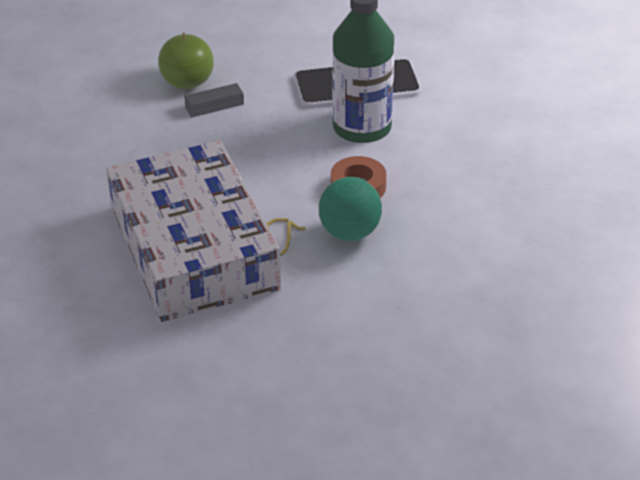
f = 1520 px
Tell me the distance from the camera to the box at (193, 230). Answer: Along the camera's viewing axis, the box at (193, 230) is 1.5 metres out.
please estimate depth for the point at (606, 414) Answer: The camera is separated from the point at (606, 414) by 1.4 metres.
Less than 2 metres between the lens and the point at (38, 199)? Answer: Yes
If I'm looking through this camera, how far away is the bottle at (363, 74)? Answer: The estimated depth of the bottle at (363, 74) from the camera is 1.7 metres.
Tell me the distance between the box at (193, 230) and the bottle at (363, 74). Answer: The Euclidean distance from the box at (193, 230) to the bottle at (363, 74) measures 0.3 metres.
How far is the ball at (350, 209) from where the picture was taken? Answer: Relative to the camera, the ball at (350, 209) sits at a depth of 1.5 metres.
